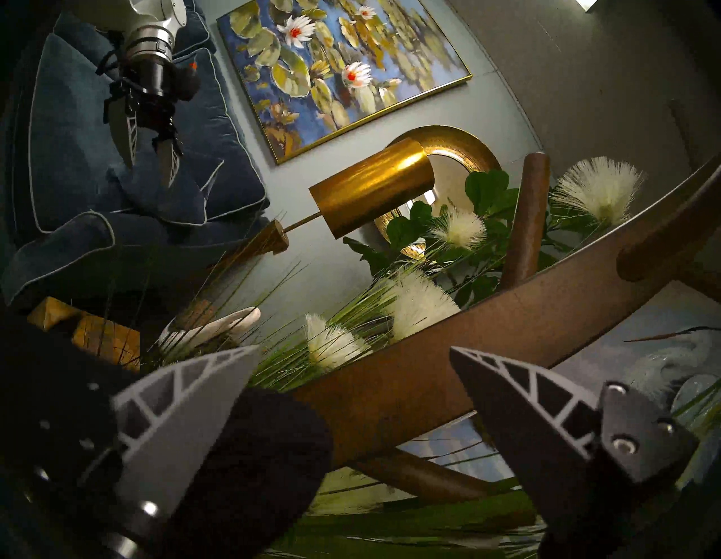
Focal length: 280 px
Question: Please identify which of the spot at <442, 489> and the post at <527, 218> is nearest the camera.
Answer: Closer: the spot at <442, 489>

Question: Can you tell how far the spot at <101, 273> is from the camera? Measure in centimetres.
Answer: 70.3 centimetres, roughly.

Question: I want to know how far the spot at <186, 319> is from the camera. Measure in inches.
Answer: Maybe 23.2 inches.

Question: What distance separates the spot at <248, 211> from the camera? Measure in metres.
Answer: The spot at <248, 211> sits about 1.227 metres away.

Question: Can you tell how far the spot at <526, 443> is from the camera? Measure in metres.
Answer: The camera is 0.064 metres from the spot at <526, 443>.

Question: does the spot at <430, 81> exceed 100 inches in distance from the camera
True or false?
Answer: False

